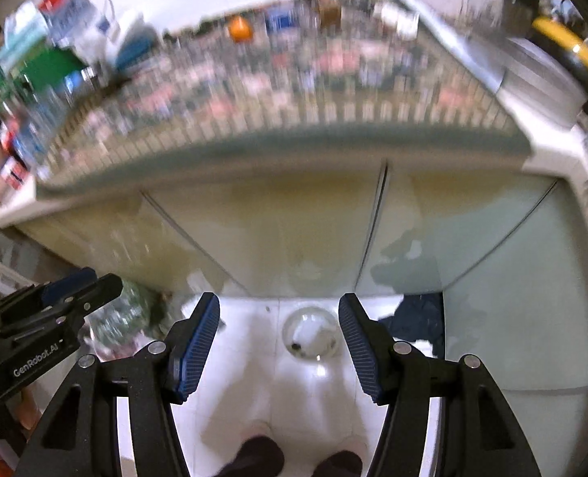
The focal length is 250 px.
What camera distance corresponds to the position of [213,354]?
82.8 cm

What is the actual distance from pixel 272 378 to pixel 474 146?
85.4 centimetres

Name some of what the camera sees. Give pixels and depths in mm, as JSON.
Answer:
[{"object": "floor bin", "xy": [311, 336], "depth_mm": 797}]

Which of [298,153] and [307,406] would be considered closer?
[298,153]

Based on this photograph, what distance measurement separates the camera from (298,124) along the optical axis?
0.648ft

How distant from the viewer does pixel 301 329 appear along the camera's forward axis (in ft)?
2.663

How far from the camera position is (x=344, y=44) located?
0.278m

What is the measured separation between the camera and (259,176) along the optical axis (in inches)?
10.73

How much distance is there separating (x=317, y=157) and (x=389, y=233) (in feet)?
0.765

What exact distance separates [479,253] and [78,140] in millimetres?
864

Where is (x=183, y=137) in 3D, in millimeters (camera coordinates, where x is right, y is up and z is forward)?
(-110, 102, 219)

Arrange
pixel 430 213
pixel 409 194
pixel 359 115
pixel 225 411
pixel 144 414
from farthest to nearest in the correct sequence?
pixel 225 411
pixel 430 213
pixel 409 194
pixel 359 115
pixel 144 414

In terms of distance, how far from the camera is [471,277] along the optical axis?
1.816ft

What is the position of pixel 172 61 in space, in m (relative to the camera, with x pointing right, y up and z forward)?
(-0.243, 0.367, 0.373)

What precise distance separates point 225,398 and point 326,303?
20.23 inches

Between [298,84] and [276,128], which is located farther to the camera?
[298,84]

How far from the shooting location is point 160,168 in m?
0.224

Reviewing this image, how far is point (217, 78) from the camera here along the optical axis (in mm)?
273
